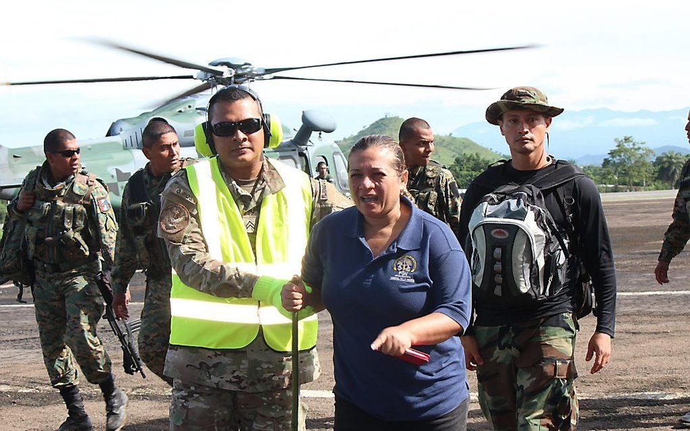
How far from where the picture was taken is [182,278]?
3240mm

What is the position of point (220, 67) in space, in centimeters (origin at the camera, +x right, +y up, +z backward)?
(-213, 252, -1334)

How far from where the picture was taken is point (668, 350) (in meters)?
7.25

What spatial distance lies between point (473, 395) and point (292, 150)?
10.9 m

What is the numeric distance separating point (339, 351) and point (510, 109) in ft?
5.30

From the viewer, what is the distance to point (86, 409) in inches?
248

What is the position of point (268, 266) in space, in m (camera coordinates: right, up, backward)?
(-0.33, -0.22, -3.38)

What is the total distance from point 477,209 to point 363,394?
4.35 feet

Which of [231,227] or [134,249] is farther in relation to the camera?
[134,249]

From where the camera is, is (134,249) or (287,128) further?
(287,128)

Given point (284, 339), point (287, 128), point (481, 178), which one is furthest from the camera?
point (287, 128)

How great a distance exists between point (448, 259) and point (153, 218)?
3.08 meters

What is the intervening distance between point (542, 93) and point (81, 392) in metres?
4.87

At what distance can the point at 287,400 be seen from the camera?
134 inches

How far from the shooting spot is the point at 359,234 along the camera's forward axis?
2.94 meters

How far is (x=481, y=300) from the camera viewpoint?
12.5 ft

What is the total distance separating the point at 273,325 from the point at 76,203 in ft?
11.2

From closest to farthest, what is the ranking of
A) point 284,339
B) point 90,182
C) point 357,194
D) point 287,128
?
point 357,194, point 284,339, point 90,182, point 287,128

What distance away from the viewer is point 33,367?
7.71 m

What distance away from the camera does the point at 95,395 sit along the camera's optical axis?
6.69 meters

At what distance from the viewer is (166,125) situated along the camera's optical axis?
572 centimetres

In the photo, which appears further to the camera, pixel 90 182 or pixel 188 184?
pixel 90 182

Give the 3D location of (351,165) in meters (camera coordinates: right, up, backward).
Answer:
(0.02, 0.18, -2.89)
